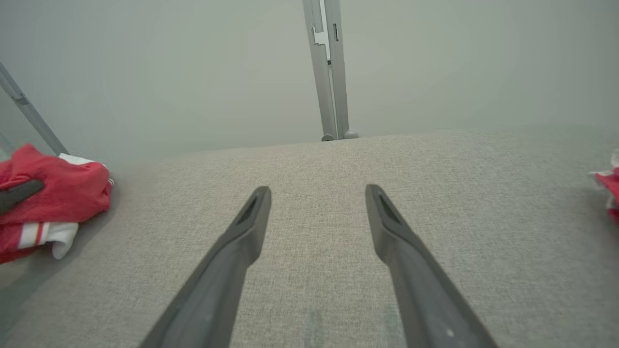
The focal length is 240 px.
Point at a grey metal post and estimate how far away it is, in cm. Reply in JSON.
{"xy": [329, 72], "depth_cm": 58.7}
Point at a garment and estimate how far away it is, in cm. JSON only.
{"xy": [58, 193], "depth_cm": 23.3}
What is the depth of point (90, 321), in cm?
17.9
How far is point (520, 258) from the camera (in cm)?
16.6
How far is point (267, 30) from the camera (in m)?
0.542
